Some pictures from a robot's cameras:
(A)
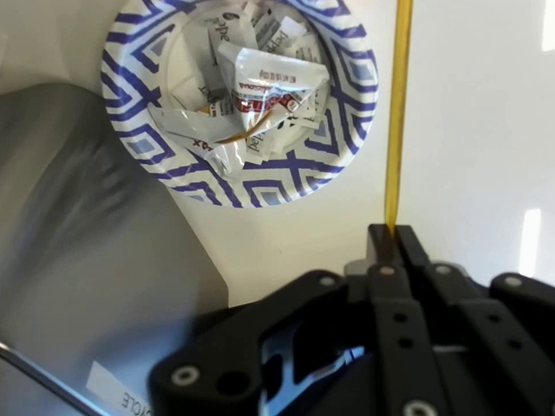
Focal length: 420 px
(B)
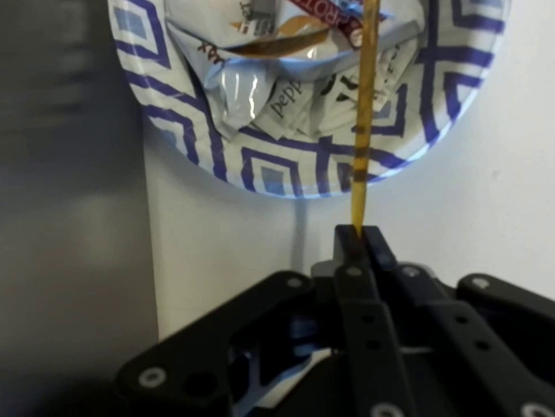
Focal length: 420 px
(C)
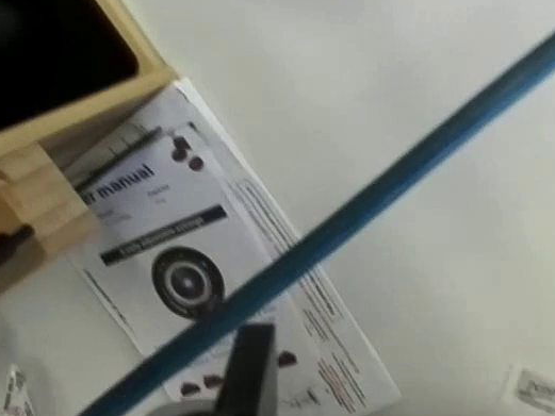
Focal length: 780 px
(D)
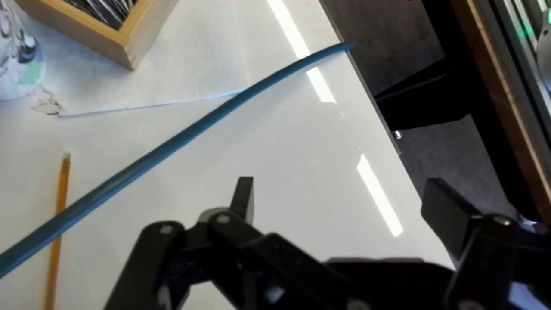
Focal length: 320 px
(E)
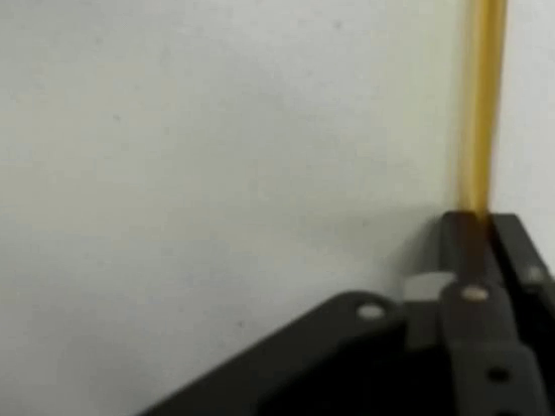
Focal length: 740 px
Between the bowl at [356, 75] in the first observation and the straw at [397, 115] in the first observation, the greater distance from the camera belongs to the bowl.
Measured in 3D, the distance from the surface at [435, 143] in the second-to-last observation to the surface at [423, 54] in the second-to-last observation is 0.364 m.
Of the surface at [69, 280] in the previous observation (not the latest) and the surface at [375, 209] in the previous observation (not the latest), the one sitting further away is the surface at [375, 209] in the previous observation (not the latest).
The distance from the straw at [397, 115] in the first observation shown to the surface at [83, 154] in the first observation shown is 0.176 m.
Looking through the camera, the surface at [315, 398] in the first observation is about 0.084 m away.
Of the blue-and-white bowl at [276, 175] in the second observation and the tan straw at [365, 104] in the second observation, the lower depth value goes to the tan straw.
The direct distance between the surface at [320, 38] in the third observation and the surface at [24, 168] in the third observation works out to 0.147 m.
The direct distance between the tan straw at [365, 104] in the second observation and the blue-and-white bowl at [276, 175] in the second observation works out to 0.048 m.
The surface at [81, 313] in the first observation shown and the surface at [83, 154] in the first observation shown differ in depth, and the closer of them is the surface at [81, 313] in the first observation shown.
